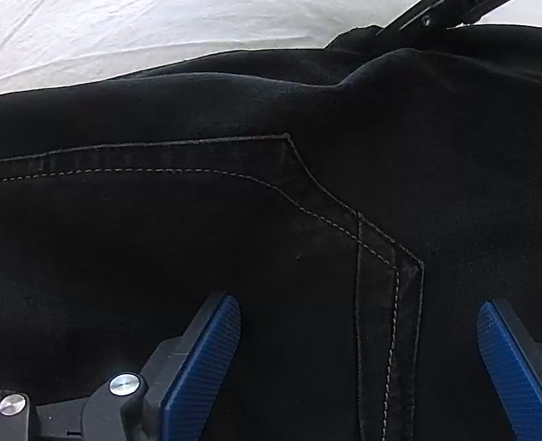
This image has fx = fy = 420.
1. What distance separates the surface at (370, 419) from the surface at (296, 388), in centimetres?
around 2.4 cm
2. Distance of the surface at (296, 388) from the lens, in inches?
around 4.7 in
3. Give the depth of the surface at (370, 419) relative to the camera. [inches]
around 4.5 in
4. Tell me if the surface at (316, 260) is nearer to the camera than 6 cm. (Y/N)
N
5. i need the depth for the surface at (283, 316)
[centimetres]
around 12.5 cm
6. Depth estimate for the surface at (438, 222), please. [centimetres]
around 13.2 cm
